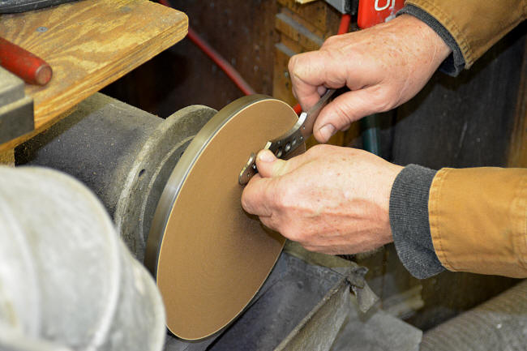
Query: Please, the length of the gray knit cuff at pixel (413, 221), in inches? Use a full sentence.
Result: The real-world length of the gray knit cuff at pixel (413, 221) comes to approximately 3.7 inches.
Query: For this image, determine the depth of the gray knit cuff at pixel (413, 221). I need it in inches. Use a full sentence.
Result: From the lens, the gray knit cuff at pixel (413, 221) is about 28.5 inches away.
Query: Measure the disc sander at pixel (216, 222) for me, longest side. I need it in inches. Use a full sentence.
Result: The maximum extent of the disc sander at pixel (216, 222) is roughly 8.4 inches.
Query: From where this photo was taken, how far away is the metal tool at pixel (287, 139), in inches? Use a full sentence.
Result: Relative to the camera, the metal tool at pixel (287, 139) sits at a depth of 31.6 inches.
